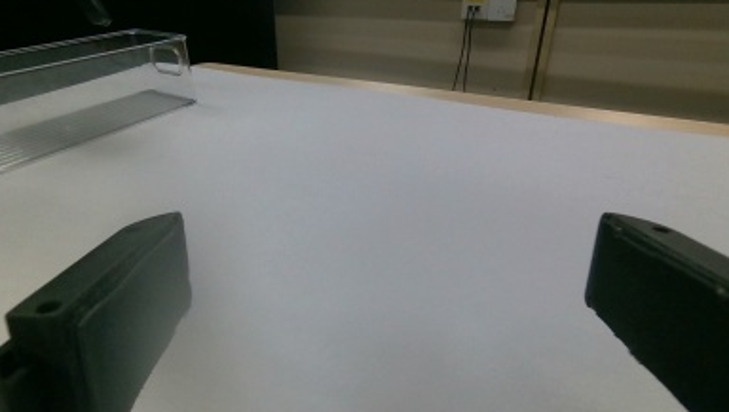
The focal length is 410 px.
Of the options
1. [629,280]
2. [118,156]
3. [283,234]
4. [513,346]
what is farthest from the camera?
[118,156]

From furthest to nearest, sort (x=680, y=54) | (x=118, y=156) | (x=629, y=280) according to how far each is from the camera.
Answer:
(x=680, y=54) → (x=118, y=156) → (x=629, y=280)

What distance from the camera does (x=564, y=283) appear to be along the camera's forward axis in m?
0.204

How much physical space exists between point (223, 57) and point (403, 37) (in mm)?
675

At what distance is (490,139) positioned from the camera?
354 mm

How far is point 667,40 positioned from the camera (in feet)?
4.130

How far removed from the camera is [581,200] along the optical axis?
10.50 inches

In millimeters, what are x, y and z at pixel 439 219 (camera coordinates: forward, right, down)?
(254, 45, 8)

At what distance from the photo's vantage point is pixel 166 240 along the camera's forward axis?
79 mm

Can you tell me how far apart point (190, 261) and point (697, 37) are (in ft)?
5.099

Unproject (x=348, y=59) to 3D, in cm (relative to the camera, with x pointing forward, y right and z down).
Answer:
(169.9, -6.8, -60.7)

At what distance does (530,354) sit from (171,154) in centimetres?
30.9

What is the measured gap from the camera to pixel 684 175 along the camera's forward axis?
0.291 metres

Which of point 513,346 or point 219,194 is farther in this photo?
point 219,194

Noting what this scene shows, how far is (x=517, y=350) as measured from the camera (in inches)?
6.77

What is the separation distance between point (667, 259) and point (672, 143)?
1.104 feet

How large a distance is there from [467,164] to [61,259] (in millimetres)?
272

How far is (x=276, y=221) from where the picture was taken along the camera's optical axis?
257 millimetres

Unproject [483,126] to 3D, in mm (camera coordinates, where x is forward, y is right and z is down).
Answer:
(379, 108, -73)

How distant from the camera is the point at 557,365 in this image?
0.542 ft

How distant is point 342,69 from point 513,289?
165.5cm

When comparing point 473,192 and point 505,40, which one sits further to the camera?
point 505,40

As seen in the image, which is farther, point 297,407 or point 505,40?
point 505,40
